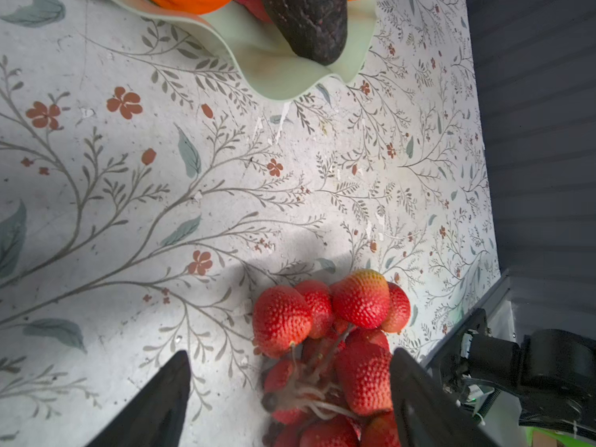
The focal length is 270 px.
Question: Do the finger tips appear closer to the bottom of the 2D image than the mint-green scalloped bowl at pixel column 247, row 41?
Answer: Yes

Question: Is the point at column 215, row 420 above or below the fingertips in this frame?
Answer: Below

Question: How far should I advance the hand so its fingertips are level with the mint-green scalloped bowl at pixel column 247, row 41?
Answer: About 0.170 metres

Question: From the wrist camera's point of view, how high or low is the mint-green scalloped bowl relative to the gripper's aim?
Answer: Up: 0.104 metres

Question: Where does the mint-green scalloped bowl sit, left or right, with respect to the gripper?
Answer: Left

